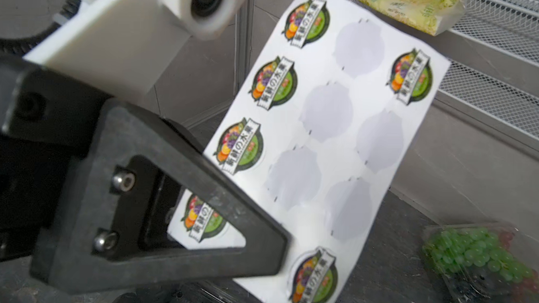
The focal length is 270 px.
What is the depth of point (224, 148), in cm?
11.4
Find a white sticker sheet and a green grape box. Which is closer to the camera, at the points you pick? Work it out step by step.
White sticker sheet: pixel (315, 134), depth: about 11.3 cm
Green grape box: pixel (484, 259), depth: about 48.2 cm
Compare the depths: 11.3 < 48.2
Closer to the camera: white sticker sheet
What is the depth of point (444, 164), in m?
0.59
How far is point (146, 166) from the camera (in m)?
0.10
